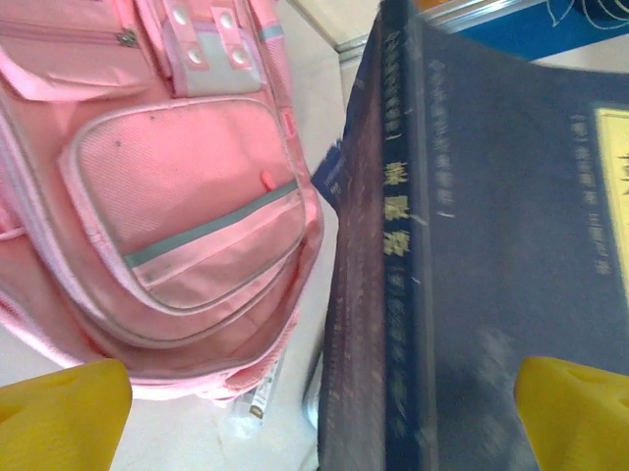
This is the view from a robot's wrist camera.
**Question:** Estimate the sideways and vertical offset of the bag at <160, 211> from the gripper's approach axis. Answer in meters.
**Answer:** left by 0.108 meters, down by 0.027 meters

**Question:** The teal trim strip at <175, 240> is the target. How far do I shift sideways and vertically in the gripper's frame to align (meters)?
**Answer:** left by 0.099 meters, down by 0.046 meters

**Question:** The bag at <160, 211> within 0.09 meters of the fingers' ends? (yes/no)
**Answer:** no

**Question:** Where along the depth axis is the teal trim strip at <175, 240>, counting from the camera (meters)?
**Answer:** 0.265 meters

